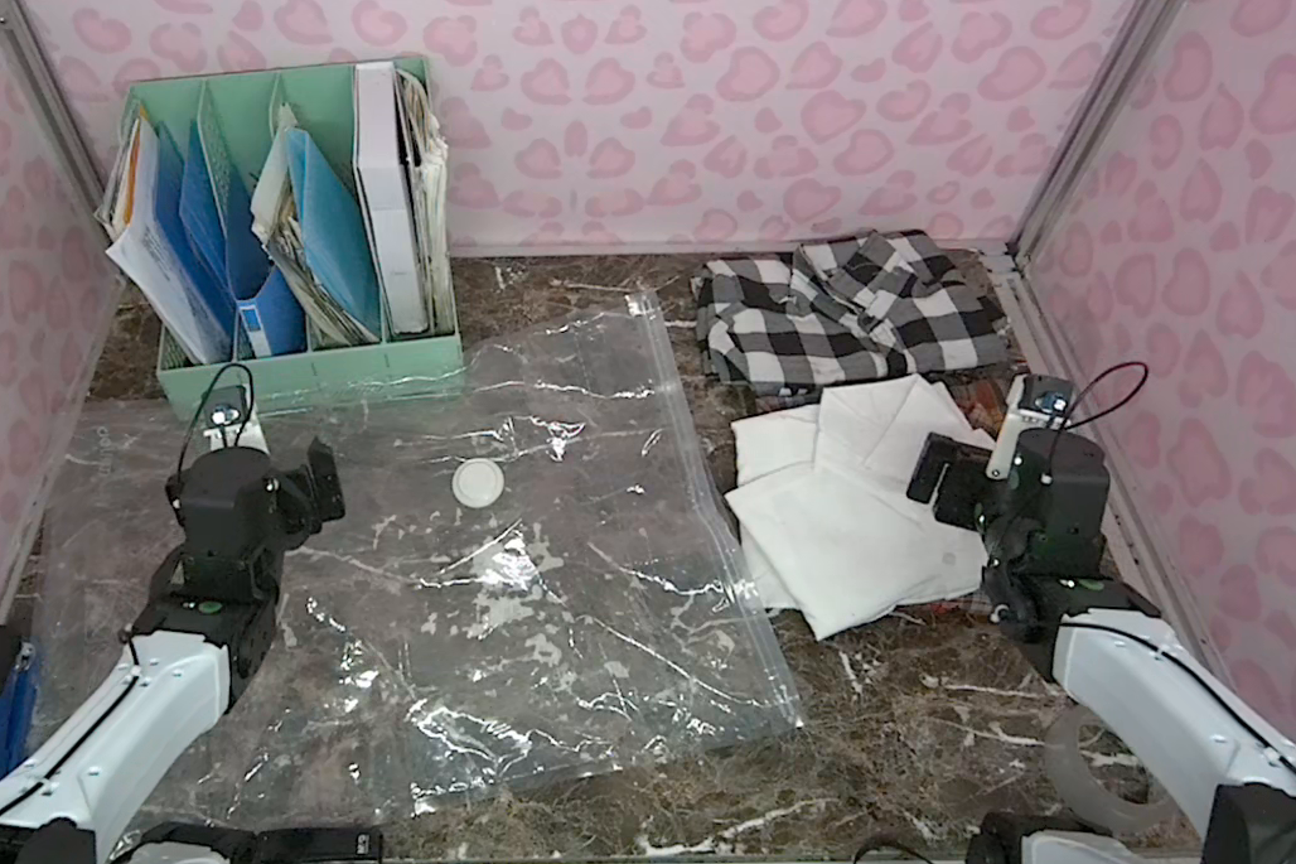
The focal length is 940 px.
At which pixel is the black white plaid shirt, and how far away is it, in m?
(918, 295), 1.148 m
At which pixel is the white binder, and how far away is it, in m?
(381, 146), 0.965 m
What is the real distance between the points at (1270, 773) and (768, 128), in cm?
82.8
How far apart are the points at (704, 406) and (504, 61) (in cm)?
45.4
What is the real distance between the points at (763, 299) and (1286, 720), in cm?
63.4
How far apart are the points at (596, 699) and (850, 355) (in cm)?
49.7
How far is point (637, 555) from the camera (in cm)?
96.7
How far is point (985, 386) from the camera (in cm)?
105.8
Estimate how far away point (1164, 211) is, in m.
1.02
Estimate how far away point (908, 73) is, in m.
1.08
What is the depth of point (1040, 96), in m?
1.10
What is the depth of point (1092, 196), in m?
1.15
